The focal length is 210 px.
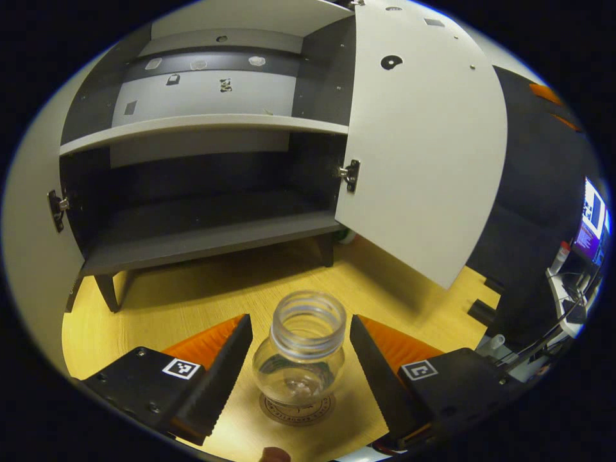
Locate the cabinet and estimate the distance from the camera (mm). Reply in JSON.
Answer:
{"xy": [201, 192], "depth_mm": 441}

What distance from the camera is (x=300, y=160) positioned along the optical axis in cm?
46.1

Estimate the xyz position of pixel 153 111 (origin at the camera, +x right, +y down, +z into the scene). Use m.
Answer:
(-0.361, -0.325, 0.299)

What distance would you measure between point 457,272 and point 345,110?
0.34 metres

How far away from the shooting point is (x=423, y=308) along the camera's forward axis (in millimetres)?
302

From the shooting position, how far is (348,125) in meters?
0.31

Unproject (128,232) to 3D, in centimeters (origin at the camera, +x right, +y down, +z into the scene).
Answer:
(-30.6, 0.1, 25.2)

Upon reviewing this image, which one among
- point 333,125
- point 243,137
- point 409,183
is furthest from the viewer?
point 243,137

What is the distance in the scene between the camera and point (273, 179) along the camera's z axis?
522 mm

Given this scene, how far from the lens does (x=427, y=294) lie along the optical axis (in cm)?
33.5

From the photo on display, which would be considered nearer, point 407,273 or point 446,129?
point 446,129

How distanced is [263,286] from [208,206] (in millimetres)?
208

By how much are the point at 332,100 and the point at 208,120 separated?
0.894 ft

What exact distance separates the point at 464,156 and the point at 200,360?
28.6 cm

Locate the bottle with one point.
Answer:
[299,353]

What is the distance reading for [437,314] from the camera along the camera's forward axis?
285 mm

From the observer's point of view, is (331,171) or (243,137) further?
(243,137)

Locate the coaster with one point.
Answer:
[296,413]

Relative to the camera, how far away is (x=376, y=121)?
245mm

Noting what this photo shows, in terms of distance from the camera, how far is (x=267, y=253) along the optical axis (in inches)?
16.83
